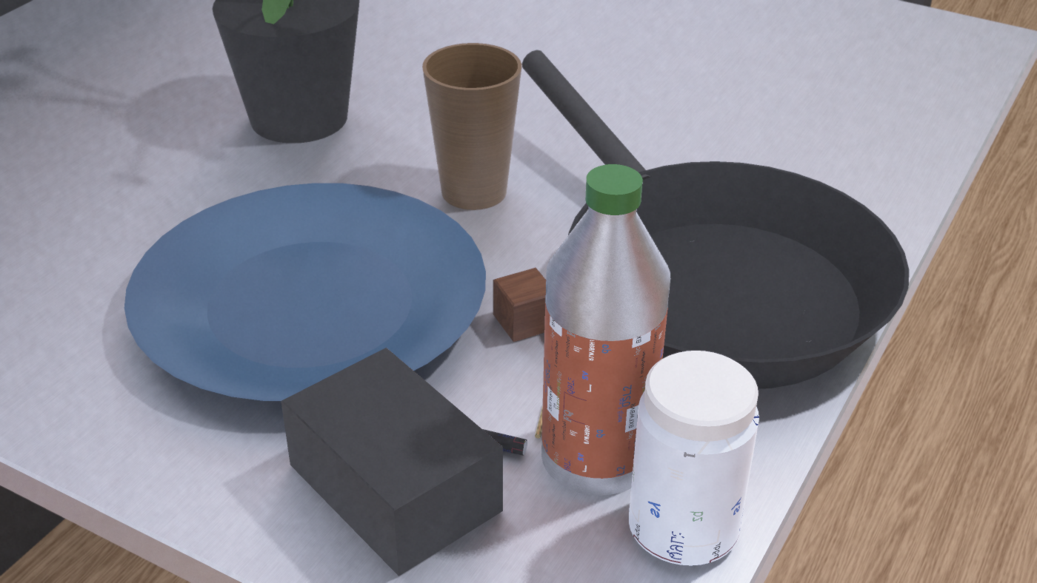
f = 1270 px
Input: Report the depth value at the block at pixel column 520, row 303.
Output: 87.2 cm.
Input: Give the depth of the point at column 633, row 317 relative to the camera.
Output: Maybe 69.4 cm.
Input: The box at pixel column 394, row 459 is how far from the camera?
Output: I'd estimate 72.2 cm.
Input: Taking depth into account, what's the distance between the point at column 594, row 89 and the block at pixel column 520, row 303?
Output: Roughly 37.0 cm in a straight line.
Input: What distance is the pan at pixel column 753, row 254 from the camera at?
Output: About 96.9 cm from the camera.
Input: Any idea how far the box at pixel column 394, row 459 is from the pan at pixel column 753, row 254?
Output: It's about 37.2 cm.
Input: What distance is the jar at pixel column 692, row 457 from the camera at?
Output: 67.4 cm, roughly.
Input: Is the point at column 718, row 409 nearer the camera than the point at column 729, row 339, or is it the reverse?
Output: The point at column 718, row 409 is closer.
